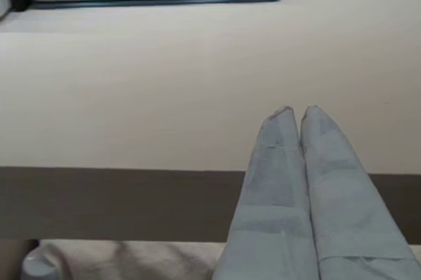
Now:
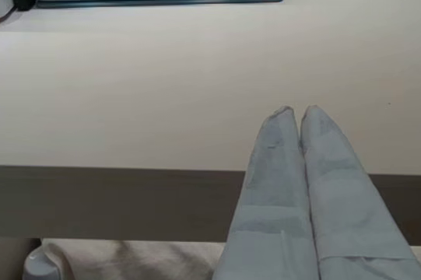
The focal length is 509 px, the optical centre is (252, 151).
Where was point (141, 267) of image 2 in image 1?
[139, 268]
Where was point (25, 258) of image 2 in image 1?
[23, 259]
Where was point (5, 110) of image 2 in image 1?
[2, 111]
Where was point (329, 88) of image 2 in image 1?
[326, 87]
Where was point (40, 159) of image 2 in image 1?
[37, 160]
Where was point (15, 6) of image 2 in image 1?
[12, 7]
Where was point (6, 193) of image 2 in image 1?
[3, 194]
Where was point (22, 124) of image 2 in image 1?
[19, 125]
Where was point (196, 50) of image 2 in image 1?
[193, 50]
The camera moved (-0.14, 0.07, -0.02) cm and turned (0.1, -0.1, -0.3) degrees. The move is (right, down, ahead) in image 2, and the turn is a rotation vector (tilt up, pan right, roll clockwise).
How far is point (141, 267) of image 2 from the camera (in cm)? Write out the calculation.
Match in image 1: (139, 268)
Lens distortion: small
Without the rotation = (139, 268) rotated by (-0.1, 0.1, 0.3) degrees = (139, 268)
Disparity in x = 139 - 141 = -2 px, too small to triangulate
Depth by eye ≈ 71.8 cm
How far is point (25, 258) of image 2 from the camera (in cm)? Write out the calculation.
Match in image 1: (23, 259)
Lens distortion: small
Without the rotation = (23, 259) rotated by (-0.1, 0.1, 0.3) degrees = (23, 259)
Disparity in x = 23 - 25 = -2 px, too small to triangulate
Depth by eye ≈ 74.1 cm
